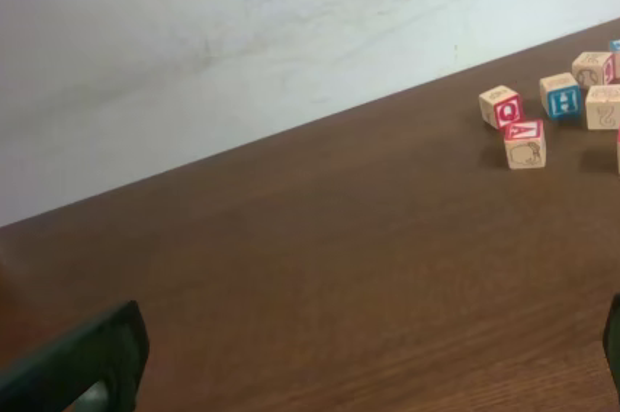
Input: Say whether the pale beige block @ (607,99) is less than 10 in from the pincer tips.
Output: No.
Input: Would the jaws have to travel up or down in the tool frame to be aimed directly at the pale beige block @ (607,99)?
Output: Down.
